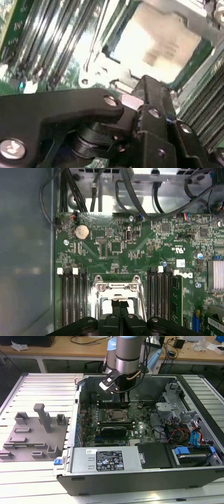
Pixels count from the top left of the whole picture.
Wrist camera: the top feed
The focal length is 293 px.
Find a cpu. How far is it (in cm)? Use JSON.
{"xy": [155, 45], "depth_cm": 18.0}
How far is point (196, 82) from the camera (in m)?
0.198
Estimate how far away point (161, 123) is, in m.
0.118
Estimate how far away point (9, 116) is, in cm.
7.8
